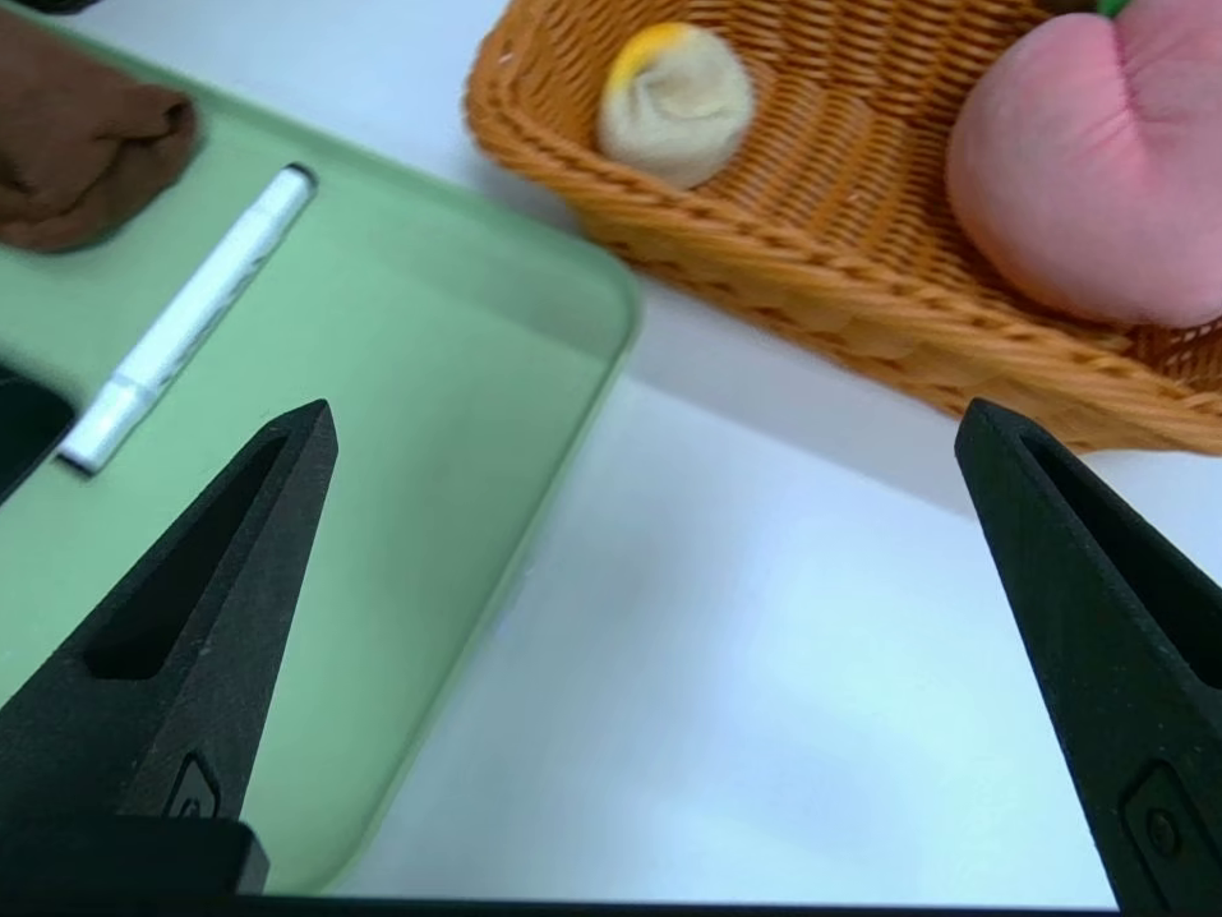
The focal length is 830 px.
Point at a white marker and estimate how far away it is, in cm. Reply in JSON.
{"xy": [244, 248], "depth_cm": 32.6}
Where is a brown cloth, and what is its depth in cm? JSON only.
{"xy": [12, 129], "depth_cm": 29.5}
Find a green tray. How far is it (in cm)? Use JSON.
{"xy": [438, 314], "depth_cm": 33.5}
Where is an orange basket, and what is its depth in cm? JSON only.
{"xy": [863, 302], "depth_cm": 24.6}
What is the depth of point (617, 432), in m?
0.321
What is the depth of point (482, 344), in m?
0.330
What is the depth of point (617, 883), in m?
0.260
